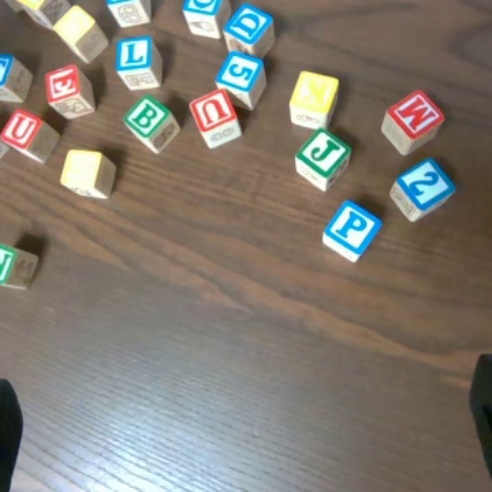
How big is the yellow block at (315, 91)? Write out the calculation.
Physical size ≈ 3.0 cm
Edges: (297, 86), (335, 98)
Size in pixels = √((335 - 297)² + (98 - 86)²) = 40 px
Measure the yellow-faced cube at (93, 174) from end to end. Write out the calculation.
Physical size ≈ 4.0 cm
Edges: (64, 168), (114, 179)
Size in pixels = √((114 - 64)² + (179 - 168)²) = 51 px
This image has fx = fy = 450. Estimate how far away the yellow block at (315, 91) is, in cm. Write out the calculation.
Distance = focal length · physical size / size in pixels = 450 · 3.0 / 40 = 33.8 cm
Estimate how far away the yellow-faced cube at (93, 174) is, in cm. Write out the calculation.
Distance = focal length · physical size / size in pixels = 450 · 4.0 / 51 = 35.3 cm
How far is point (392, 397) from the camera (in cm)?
31.0
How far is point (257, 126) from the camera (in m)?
0.369
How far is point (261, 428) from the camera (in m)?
0.320
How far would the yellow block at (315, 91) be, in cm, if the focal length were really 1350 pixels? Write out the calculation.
Distance = focal length · physical size / size in pixels = 1350 · 3.0 / 40 = 101.2 cm
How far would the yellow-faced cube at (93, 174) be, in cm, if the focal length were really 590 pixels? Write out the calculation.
Distance = focal length · physical size / size in pixels = 590 · 4.0 / 51 = 46.3 cm
